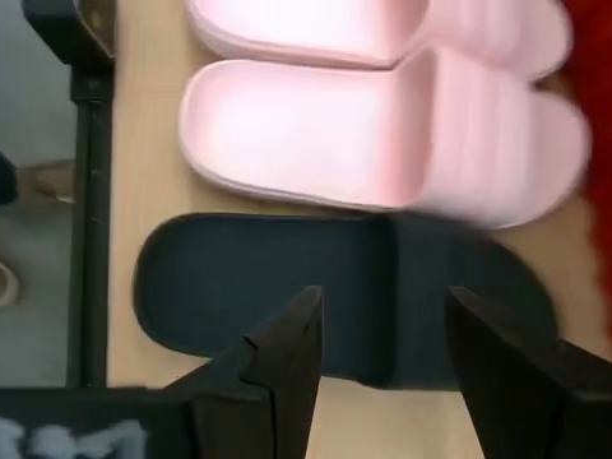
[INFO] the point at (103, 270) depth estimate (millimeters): 233
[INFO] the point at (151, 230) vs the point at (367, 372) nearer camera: point at (367, 372)
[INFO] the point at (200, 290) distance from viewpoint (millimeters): 216
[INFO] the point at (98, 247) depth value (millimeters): 234
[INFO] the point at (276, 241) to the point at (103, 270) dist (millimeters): 95
